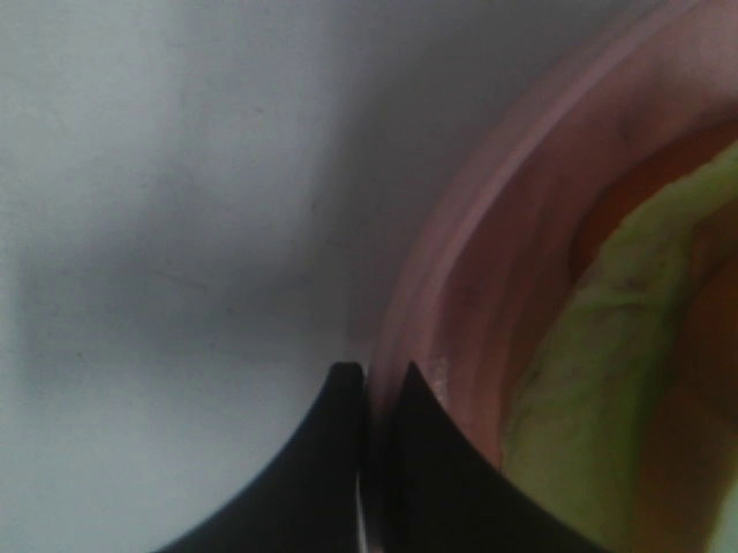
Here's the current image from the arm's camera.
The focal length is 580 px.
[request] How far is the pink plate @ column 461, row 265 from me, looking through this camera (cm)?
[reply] 12.8
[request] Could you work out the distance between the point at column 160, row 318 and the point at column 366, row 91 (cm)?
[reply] 6.8
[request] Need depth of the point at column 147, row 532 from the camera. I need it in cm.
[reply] 14.8
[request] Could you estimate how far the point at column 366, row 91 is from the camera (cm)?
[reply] 12.4
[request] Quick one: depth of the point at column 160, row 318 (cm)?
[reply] 13.0
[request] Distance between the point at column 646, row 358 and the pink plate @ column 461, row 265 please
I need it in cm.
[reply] 4.3
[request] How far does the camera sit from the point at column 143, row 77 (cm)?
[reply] 11.2
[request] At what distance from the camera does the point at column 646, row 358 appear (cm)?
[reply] 12.4
